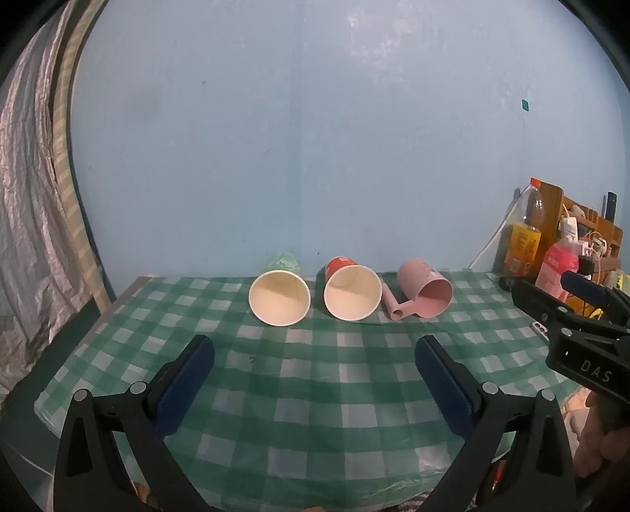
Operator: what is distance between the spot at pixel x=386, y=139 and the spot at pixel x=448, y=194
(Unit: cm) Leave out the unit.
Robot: 18.1
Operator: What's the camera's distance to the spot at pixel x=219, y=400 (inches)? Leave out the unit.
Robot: 8.6
